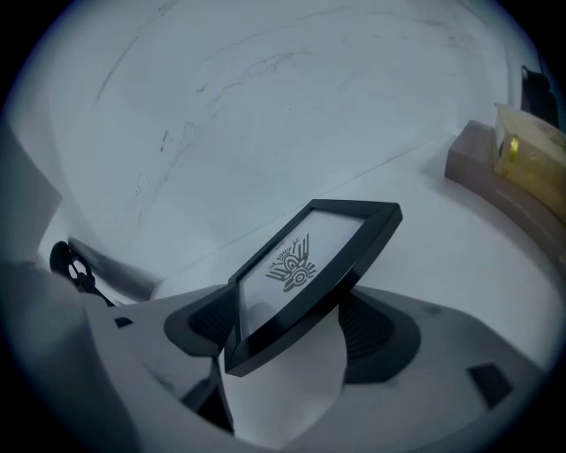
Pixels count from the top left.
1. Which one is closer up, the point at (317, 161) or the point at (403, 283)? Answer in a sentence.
Checking the point at (317, 161) against the point at (403, 283), the one with less depth is the point at (403, 283).
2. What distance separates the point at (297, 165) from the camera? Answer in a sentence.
The distance between the lens and the point at (297, 165) is 182mm.
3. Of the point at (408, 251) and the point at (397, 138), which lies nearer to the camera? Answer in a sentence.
Checking the point at (408, 251) against the point at (397, 138), the one with less depth is the point at (408, 251).
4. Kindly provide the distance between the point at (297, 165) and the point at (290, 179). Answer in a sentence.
Measured point to point, the point at (297, 165) and the point at (290, 179) are 24mm apart.
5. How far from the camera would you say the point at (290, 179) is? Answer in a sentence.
In camera coordinates, the point at (290, 179) has a depth of 194mm.
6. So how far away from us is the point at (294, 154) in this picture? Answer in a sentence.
In camera coordinates, the point at (294, 154) has a depth of 172mm.
